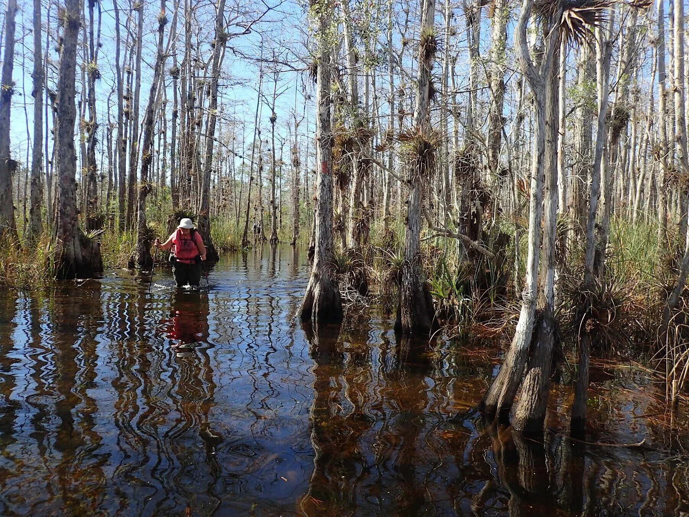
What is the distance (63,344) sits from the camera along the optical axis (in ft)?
19.9

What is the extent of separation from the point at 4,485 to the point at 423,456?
2.81m

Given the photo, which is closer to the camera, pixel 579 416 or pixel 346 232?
pixel 579 416

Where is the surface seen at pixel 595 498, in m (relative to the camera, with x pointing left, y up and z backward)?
(-1.63, -1.55, -3.02)

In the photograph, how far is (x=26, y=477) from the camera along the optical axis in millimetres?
3025

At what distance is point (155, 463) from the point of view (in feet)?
10.7

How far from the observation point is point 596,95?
280 inches

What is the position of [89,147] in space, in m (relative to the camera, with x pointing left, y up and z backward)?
(11.07, 4.81, -20.20)

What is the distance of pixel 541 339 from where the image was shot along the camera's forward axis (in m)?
3.67

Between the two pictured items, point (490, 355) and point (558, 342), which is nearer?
point (558, 342)

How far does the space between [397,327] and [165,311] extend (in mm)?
4256

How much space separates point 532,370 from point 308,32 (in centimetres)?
720

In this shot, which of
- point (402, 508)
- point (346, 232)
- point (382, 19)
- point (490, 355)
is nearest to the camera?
point (402, 508)

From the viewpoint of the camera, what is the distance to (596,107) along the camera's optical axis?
6.86 meters

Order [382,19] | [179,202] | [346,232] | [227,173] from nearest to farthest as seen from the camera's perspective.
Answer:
[382,19]
[346,232]
[179,202]
[227,173]

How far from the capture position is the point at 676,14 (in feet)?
26.9

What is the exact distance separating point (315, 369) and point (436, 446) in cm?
214

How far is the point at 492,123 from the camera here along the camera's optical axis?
25.4 ft

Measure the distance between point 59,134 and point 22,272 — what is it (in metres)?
3.71

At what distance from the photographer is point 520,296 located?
18.4 ft

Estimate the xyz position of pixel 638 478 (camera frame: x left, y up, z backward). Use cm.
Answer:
(-204, -152, -323)

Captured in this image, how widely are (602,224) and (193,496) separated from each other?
4.73 metres
